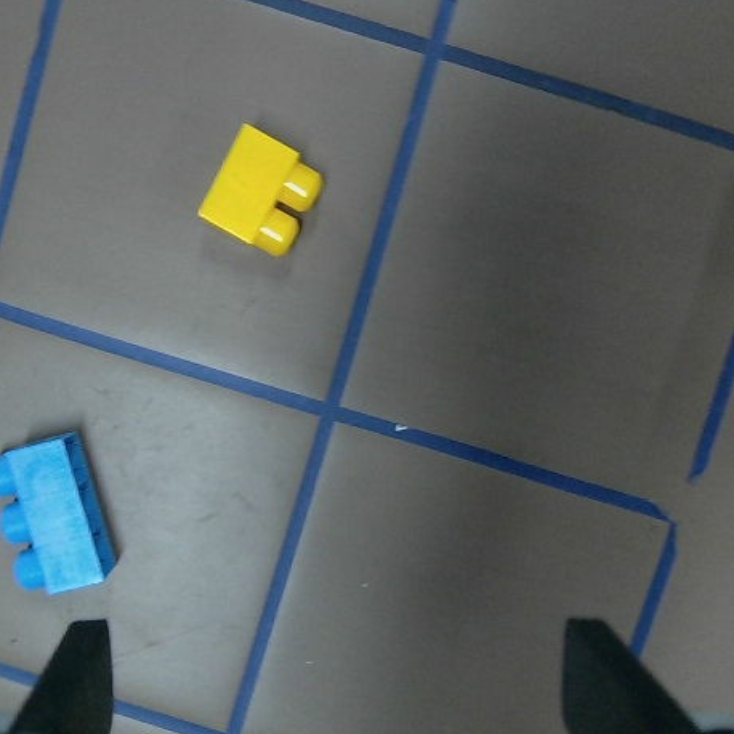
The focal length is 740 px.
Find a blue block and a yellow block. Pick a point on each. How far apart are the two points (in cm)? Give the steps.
Blue block: at (53, 515), depth ≈ 46.1 cm
Yellow block: at (260, 173), depth ≈ 44.5 cm
Gap in the image plane ≈ 24.4 cm
Depth gap = 46.1 − 44.5 = 1.6 cm
Distance = √(gap in the image plane² + depth gap²) = √(24.4² + 1.6²) = 24.5 cm
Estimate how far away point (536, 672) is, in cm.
49.7
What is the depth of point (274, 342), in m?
0.484
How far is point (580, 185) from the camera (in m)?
0.474
